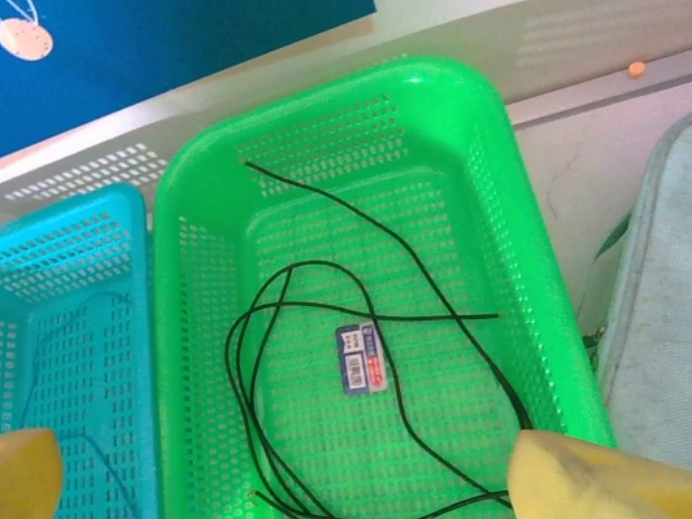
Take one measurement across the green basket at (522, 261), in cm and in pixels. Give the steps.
Real span ≈ 26.3 cm
Edges: (157, 330), (574, 318)
Span in the image = √((574 - 157)² + (330 - 318)²) = 417 px
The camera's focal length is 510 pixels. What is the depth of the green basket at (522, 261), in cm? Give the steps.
Distance = focal length × real span / span in the image = 510 × 26.3 / 417 = 32.2 cm
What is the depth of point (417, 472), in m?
0.36
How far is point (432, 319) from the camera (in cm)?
38.2
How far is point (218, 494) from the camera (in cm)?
36.0
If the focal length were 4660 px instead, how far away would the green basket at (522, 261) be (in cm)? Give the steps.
Distance = focal length × real span / span in the image = 4660 × 26.3 / 417 = 293.9 cm
